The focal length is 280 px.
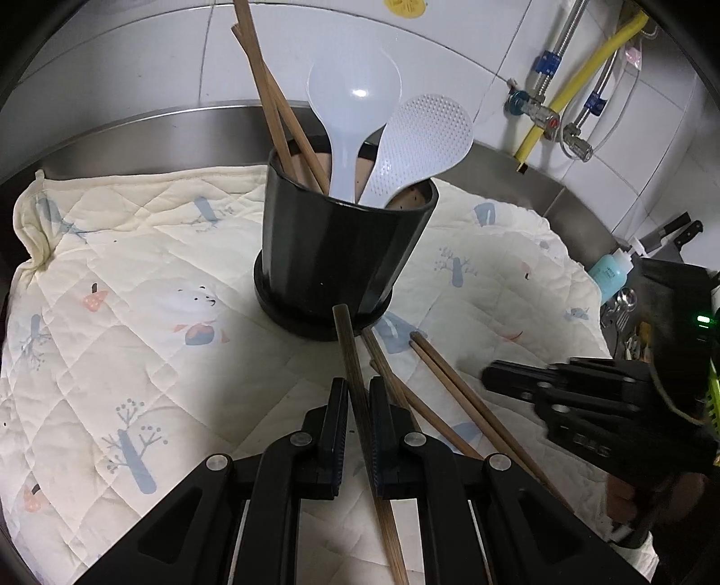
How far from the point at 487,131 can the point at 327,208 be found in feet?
1.131

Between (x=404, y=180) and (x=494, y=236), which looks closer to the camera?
(x=404, y=180)

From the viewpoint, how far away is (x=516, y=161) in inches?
13.39

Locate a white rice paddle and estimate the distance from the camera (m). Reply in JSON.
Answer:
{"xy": [419, 140], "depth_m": 0.165}

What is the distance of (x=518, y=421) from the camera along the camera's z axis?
20.0 centimetres

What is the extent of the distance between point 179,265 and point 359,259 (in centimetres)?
16.2

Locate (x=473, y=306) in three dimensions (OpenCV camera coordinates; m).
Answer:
(0.114, -0.006, 0.266)

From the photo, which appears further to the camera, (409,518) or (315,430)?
(409,518)

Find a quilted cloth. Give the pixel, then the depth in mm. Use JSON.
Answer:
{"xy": [135, 315], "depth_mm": 160}

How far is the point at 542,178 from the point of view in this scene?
1.271ft

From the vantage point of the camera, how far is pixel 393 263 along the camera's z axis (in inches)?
6.25

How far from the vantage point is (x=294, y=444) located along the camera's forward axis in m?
0.077

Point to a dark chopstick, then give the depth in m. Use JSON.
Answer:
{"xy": [349, 351], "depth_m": 0.129}

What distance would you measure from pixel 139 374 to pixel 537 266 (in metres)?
0.483

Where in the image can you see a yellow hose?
(581,77)

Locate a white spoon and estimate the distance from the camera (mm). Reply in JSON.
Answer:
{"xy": [356, 104], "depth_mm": 156}

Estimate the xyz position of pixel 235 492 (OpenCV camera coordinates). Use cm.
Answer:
(-3.7, 5.3, 6.3)

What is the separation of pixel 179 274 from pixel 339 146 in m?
0.160

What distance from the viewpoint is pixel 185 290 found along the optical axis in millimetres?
186

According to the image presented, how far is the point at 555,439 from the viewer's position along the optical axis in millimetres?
104

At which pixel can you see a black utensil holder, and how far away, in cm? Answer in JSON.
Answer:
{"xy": [342, 252], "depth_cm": 13.8}

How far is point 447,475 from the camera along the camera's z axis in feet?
0.207

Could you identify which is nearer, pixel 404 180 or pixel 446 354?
pixel 404 180
